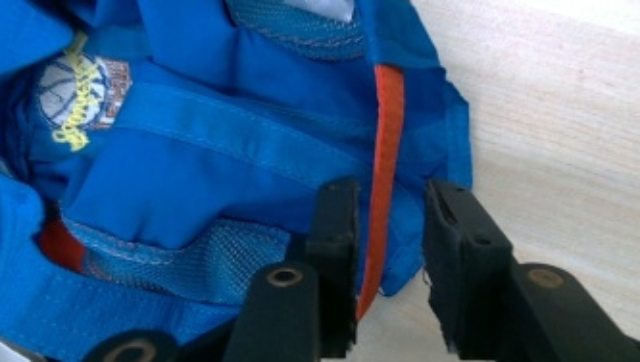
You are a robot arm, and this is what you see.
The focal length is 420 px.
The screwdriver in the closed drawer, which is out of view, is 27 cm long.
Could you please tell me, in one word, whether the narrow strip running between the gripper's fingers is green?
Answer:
Orange
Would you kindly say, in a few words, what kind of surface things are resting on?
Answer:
A pale, wood-grain surface
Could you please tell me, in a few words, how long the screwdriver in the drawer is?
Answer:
27 cm
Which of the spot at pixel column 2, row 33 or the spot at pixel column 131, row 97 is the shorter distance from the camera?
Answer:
The spot at pixel column 131, row 97
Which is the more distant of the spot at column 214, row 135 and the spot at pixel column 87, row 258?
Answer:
The spot at pixel column 87, row 258
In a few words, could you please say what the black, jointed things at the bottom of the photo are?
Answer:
The gripper's fingers
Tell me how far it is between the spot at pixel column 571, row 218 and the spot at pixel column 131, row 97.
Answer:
5.6 in
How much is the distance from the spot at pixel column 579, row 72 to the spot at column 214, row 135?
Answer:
4.7 in
